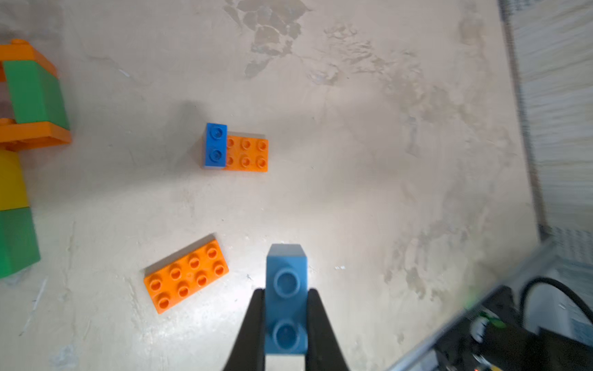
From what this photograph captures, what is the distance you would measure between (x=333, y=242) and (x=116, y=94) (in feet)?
0.835

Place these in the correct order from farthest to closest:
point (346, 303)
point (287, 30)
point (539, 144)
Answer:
1. point (539, 144)
2. point (346, 303)
3. point (287, 30)

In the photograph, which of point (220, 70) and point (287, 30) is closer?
point (220, 70)

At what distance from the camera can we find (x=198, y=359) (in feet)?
0.705

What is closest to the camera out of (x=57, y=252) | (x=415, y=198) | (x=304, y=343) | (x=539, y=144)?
(x=304, y=343)

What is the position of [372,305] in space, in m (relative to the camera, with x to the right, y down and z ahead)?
(0.095, 0.141, 0.302)

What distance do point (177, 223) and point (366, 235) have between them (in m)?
0.218

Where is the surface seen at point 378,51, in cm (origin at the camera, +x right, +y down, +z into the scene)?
(11.4, -17.5, 31.4)

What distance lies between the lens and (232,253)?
227mm

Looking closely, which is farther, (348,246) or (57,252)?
(348,246)

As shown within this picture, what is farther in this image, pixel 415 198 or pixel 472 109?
pixel 472 109

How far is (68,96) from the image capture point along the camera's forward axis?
17.4 centimetres

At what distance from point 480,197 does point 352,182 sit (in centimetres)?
27.7

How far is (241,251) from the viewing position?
0.231m

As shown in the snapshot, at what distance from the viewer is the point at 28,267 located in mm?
166

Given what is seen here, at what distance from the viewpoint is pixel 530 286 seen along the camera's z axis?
452mm

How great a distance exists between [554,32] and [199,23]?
634 millimetres

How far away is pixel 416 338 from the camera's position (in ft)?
1.102

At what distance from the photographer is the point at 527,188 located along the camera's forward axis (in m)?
0.488

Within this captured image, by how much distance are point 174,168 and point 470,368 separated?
1.522 feet

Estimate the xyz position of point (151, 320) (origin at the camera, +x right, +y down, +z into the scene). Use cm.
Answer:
(-12.4, 10.8, 19.9)

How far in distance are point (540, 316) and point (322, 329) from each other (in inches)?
25.47

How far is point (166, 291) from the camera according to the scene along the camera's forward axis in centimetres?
19.8
